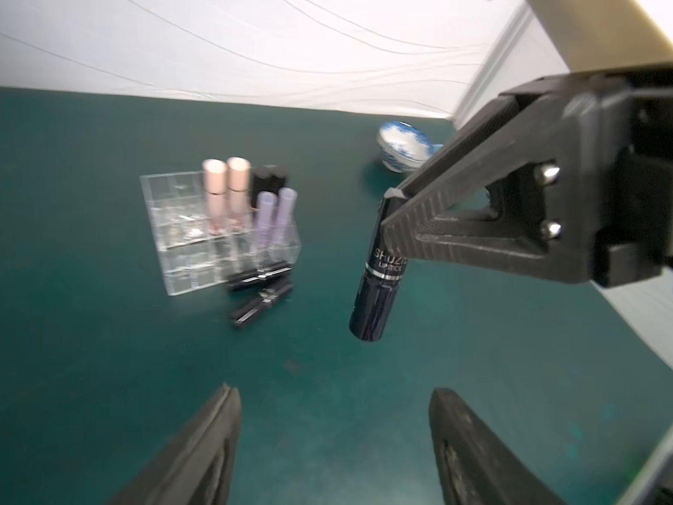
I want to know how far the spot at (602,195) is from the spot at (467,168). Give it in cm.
3.9 centimetres or so.

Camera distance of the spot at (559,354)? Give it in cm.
It's about 43.1 centimetres away.

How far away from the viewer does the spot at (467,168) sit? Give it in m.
Estimated at 0.102 metres.

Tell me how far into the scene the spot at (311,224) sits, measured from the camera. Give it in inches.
That's 16.4 inches.

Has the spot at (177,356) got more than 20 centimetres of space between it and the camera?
yes

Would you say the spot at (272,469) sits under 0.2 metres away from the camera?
no

